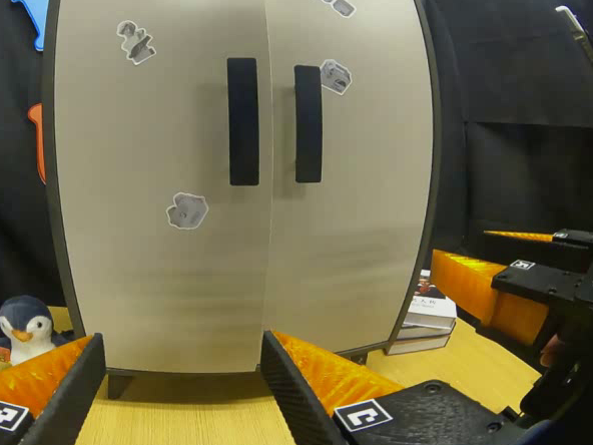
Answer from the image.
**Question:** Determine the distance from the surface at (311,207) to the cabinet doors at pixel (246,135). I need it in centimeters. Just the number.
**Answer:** 12.3

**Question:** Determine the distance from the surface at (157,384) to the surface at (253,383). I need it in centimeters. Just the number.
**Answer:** 18.8

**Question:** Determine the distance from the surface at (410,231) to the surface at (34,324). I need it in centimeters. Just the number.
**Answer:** 68.4

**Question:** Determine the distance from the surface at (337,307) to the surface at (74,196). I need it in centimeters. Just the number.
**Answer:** 38.2

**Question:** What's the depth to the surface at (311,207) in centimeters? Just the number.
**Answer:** 38.2

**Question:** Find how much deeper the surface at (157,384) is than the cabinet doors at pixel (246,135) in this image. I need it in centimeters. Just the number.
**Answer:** 19.1

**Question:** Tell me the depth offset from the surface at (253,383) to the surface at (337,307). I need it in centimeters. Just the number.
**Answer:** -11.0

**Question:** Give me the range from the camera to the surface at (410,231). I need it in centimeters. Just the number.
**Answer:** 45.4

